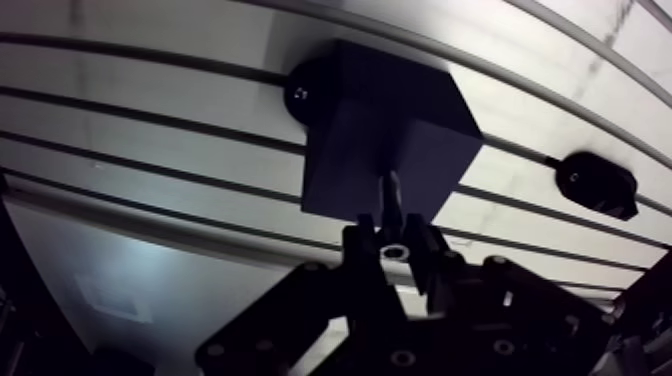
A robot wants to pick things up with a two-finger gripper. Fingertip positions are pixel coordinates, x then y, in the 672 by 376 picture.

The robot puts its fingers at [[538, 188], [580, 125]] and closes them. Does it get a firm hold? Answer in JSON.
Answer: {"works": false, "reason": "misses"}

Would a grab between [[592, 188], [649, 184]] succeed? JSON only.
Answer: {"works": false, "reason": "finger_hits_object"}

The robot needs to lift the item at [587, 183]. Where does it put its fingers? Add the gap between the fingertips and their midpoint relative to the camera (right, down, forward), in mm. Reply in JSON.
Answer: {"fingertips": [[589, 214], [623, 150]], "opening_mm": 77, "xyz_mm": [248, -6, 266]}

